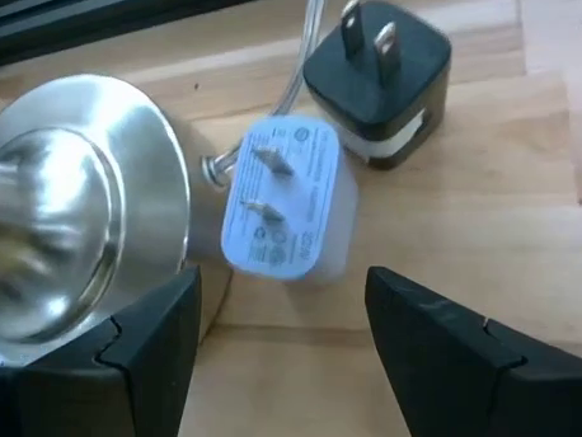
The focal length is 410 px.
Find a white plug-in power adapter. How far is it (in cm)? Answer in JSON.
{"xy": [290, 214], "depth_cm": 10.5}
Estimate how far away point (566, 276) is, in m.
0.116
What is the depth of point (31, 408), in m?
0.037
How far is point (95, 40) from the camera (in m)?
0.208
